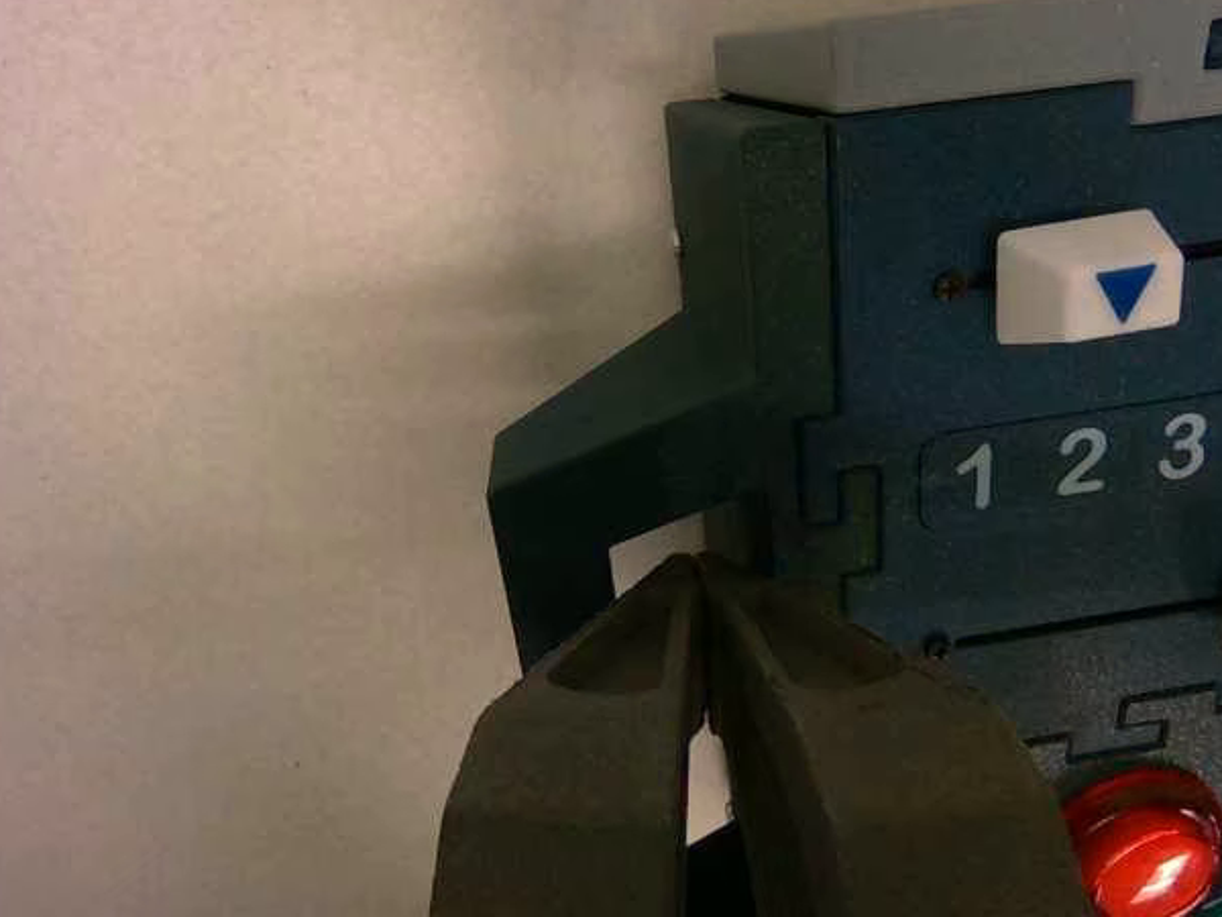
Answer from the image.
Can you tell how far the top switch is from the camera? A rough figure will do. ~9 centimeters
